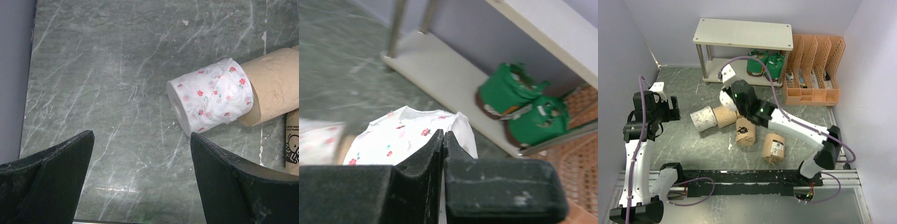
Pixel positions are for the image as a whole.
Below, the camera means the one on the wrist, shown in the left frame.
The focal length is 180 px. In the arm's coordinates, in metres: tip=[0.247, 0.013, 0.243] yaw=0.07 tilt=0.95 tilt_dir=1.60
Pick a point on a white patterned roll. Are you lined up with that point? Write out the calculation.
White patterned roll: at (210, 100)
Spot straight below the gripper: (145, 131)
Error right in the image ≈ 0.101 m
Error up in the image ≈ 0.050 m
Image right, in the arm's axes = (cos(yaw), sin(yaw)) = (cos(0.07), sin(0.07)) = (0.998, 0.070)
Image up, in the arm's axes = (-sin(yaw), cos(yaw)) = (-0.070, 0.998)
Move = error right · image right + error up · image up = 0.101 · (0.998, 0.070) + 0.050 · (-0.070, 0.998) = (0.097, 0.057) m
Goal = tip + move = (0.247, 0.013) + (0.097, 0.057) = (0.344, 0.070) m
Length of the move = √(0.097² + 0.057²) = 0.113 m
Lined up (within 0.02 m)? 0.113 ≥ 0.02, so no
